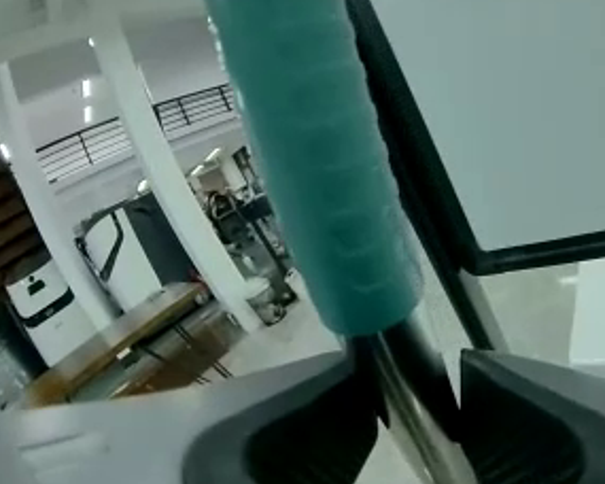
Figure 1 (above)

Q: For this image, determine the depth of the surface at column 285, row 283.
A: 2.74 m
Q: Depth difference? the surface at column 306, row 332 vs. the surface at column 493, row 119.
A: 2.04 m
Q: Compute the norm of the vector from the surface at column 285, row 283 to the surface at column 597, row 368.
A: 2.50 m
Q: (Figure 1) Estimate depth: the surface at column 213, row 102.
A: 8.13 m
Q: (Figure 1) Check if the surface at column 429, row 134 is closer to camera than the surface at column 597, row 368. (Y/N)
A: Y
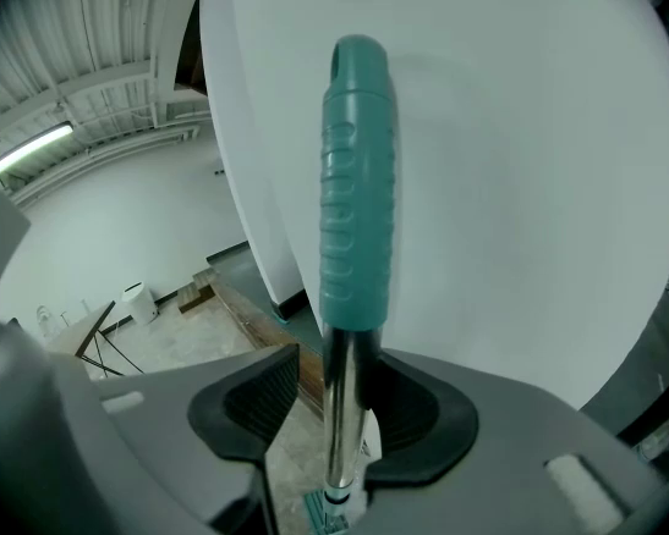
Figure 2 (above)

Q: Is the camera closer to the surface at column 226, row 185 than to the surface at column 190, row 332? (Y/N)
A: N
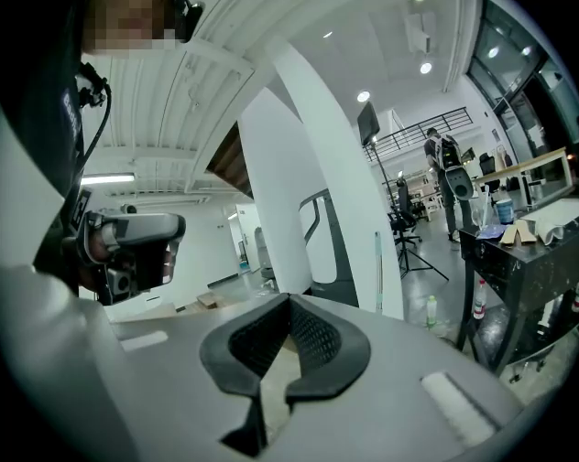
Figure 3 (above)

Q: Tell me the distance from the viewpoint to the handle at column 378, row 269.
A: 0.53 m
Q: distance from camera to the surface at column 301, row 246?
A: 1.56 m
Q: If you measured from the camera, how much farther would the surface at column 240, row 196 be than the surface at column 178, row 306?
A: 1.87 m
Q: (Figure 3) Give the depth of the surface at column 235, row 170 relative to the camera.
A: 2.46 m
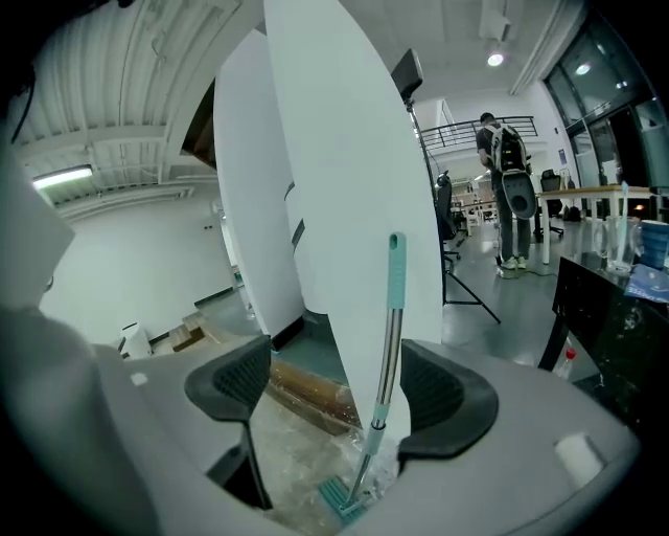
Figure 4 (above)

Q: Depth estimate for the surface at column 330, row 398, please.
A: 0.60 m
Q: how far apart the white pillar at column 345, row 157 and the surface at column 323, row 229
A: 0.11 m
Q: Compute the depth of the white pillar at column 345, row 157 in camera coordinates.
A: 0.20 m
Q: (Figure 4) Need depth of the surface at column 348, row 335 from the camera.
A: 0.30 m
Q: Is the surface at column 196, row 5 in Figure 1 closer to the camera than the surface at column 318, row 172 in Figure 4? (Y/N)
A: N
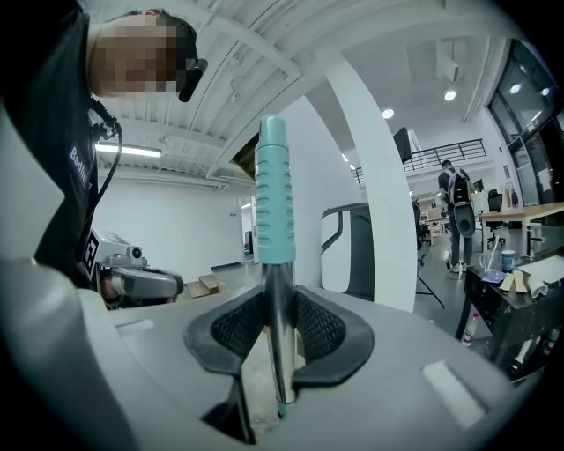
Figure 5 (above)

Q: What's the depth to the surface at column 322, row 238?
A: 1.30 m
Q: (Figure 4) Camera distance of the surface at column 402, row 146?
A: 0.16 m
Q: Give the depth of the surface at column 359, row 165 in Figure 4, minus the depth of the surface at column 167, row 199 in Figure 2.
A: -2.08 m
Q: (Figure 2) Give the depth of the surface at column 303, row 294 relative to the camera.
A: 1.11 m
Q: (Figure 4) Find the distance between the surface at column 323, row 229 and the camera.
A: 0.25 m
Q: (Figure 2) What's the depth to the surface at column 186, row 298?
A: 2.15 m
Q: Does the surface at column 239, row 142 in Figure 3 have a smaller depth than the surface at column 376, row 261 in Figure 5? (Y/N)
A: N
